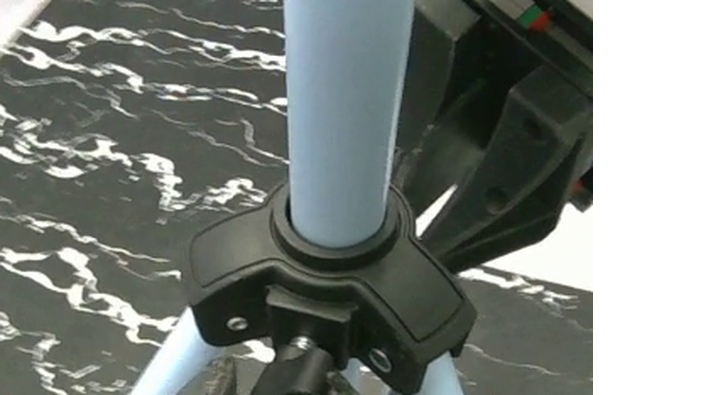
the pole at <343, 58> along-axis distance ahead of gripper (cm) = 0.8
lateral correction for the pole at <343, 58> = right
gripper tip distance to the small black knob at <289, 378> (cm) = 2.2
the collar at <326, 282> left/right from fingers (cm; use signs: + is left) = -1.1
